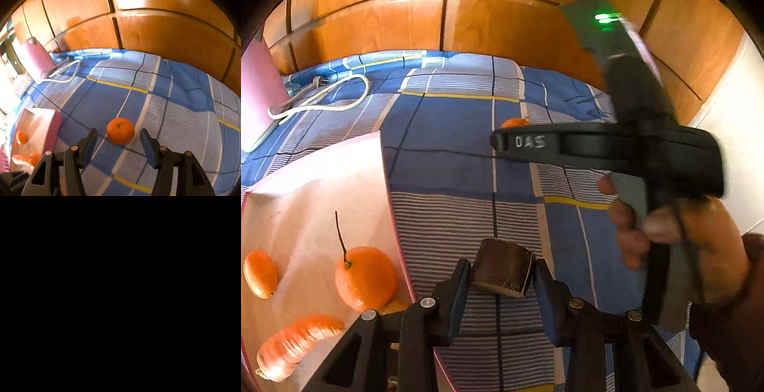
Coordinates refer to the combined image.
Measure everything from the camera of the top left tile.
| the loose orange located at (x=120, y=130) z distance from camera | 11.5 centimetres |
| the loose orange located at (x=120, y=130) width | 3.9 centimetres |
